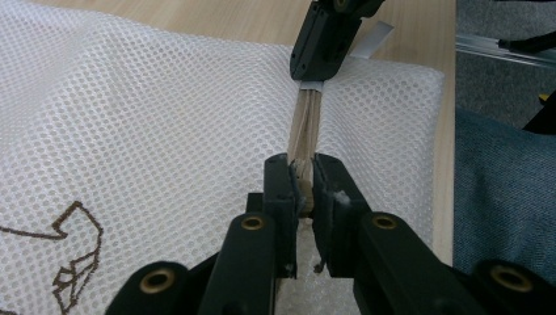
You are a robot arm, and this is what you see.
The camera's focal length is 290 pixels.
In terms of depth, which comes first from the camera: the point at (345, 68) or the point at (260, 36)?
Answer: Closer: the point at (345, 68)
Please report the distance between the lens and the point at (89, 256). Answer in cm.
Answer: Its depth is about 12.9 cm.
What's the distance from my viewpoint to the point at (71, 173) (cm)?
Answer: Roughly 14.5 cm.
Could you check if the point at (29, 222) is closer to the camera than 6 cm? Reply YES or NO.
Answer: NO
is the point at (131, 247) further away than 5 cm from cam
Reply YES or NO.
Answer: YES
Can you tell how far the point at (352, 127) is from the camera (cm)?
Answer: 14.9 cm or so.
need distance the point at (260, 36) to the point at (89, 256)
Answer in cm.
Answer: About 16.2 cm.
